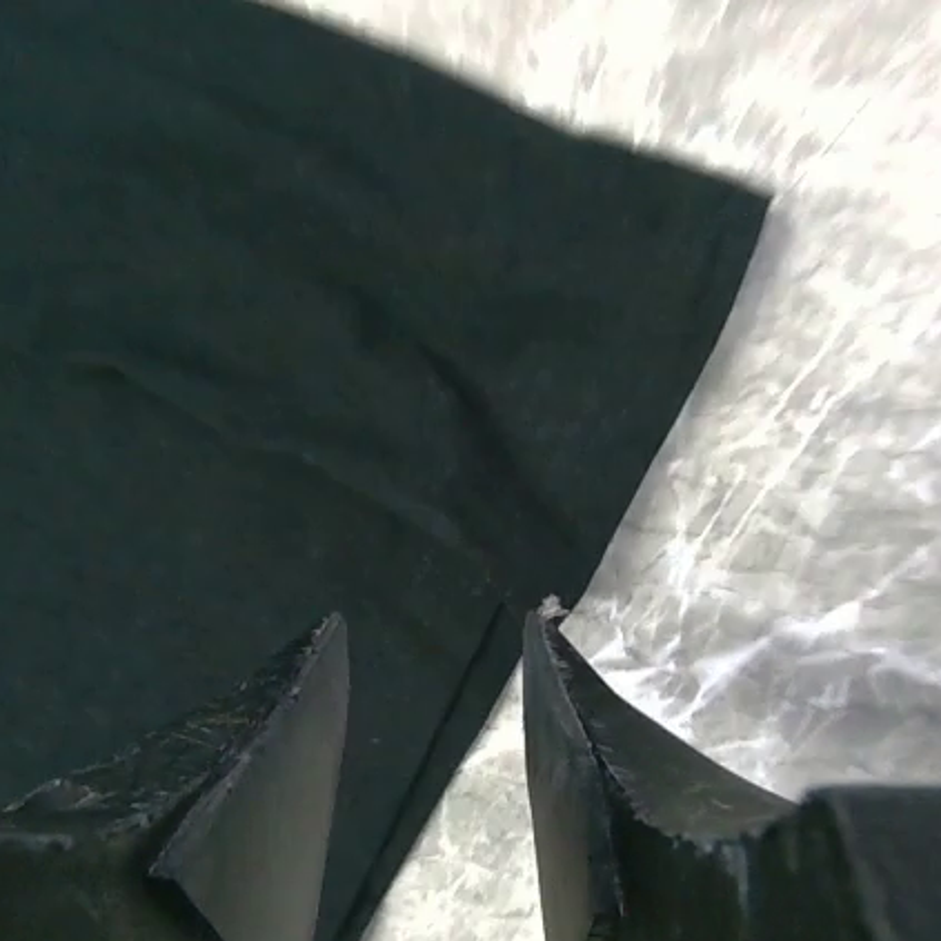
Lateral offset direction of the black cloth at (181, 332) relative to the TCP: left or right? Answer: left
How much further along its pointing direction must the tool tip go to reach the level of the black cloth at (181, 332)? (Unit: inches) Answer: 3.4
